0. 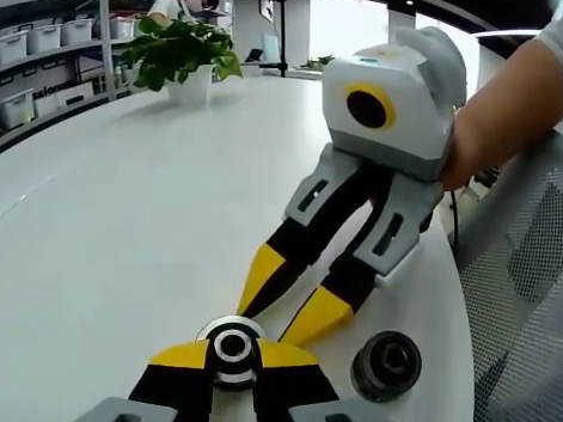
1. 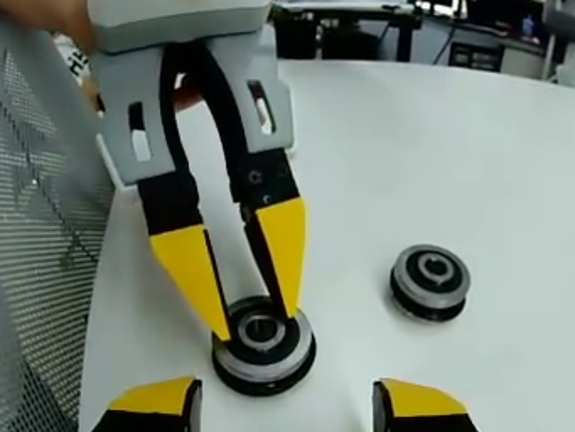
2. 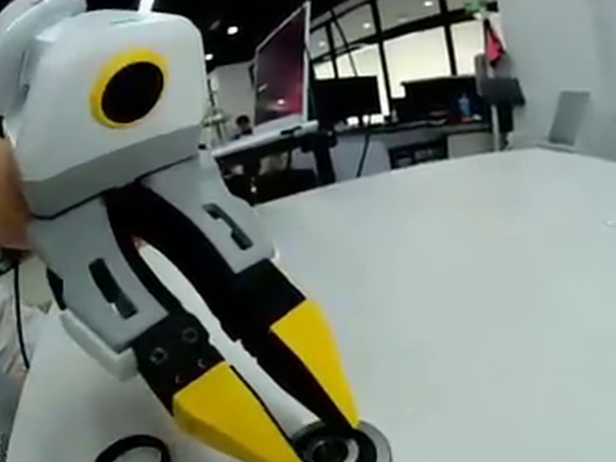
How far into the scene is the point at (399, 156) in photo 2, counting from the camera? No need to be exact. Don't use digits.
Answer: Two hundred seventeen centimetres
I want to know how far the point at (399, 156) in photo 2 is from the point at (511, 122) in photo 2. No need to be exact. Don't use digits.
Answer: Ninety-one centimetres
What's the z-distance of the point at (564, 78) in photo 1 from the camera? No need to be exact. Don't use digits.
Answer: One hundred seventy-six centimetres
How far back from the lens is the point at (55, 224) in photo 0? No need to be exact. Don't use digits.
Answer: Twenty centimetres
